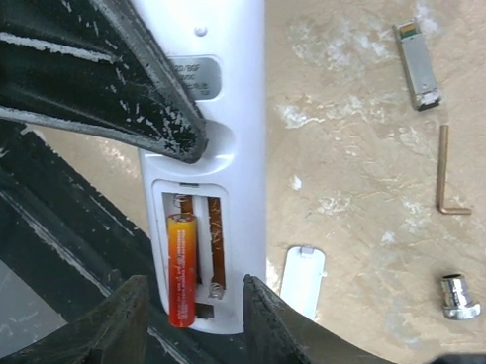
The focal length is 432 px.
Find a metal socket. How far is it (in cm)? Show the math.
Position in the image: (458, 298)
Edge pixels: (459, 274), (462, 320)
Size in pixels = sqrt((462 - 459)^2 + (320 - 274)^2) = 46 px
True size: about 3.1 cm
Depth = focal length * true size / size in pixels = 432 * 3.1 / 46 = 29.1 cm
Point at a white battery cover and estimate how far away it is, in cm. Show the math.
Position in the image: (302, 279)
Edge pixels: (282, 277), (320, 285)
Size in pixels = sqrt((320 - 282)^2 + (285 - 277)^2) = 39 px
True size: about 2.9 cm
Depth = focal length * true size / size in pixels = 432 * 2.9 / 39 = 32.1 cm
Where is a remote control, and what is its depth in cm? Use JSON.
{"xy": [212, 26], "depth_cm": 11.6}
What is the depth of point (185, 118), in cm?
12.2
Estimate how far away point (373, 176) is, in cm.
30.2
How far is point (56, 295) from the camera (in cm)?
36.7
